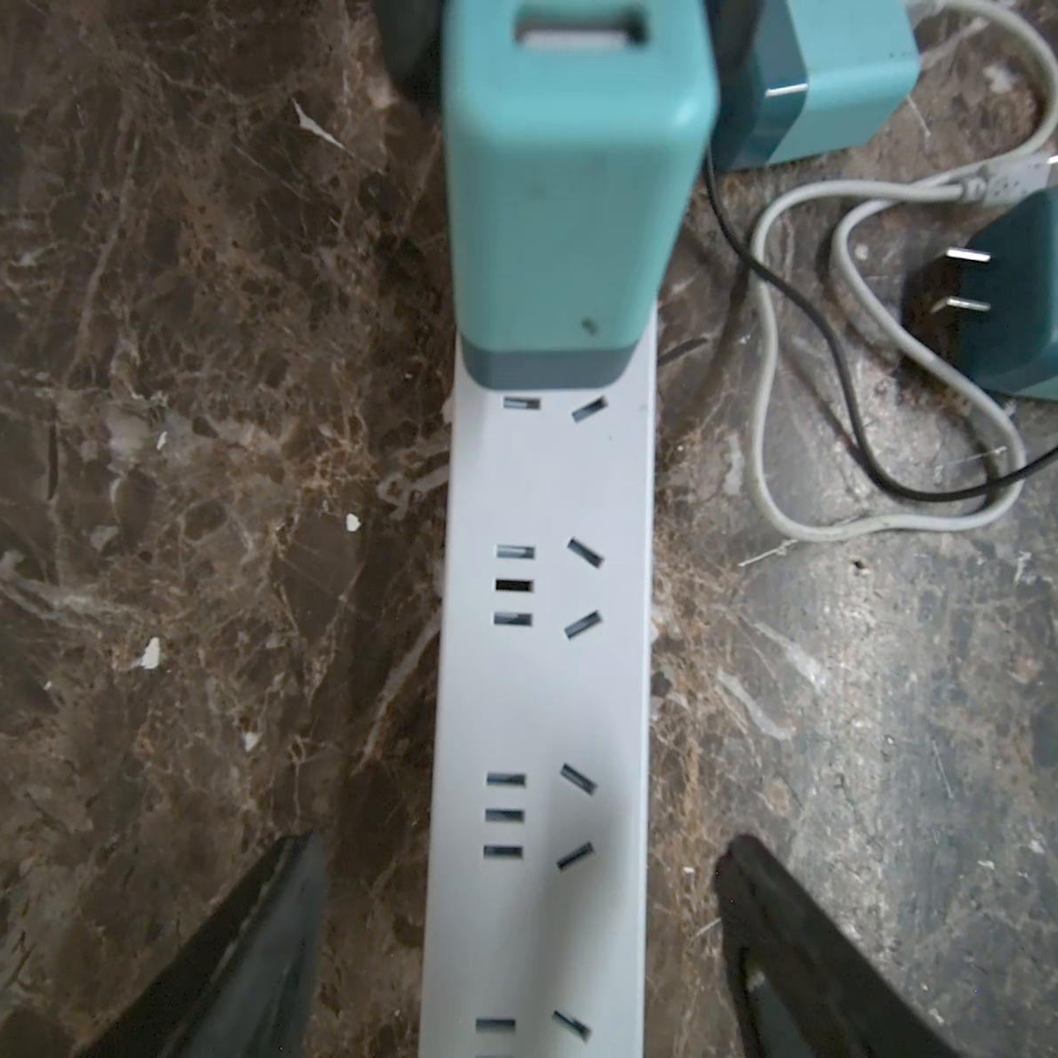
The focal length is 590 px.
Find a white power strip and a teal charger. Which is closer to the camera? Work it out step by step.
White power strip: at (539, 795), depth ≈ 11.7 cm
Teal charger: at (580, 85), depth ≈ 5.2 cm
Compare the depths: 5.2 < 11.7
Closer: teal charger
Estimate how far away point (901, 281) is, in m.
0.17
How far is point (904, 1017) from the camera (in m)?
0.06
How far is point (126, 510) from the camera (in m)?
0.15
